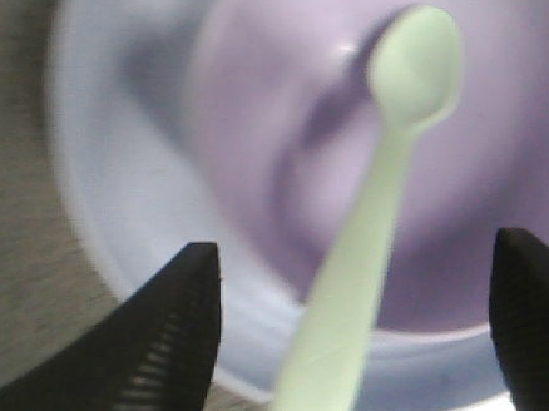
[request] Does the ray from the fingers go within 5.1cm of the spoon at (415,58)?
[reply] yep
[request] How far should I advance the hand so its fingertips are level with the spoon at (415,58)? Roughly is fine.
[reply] roughly 5in
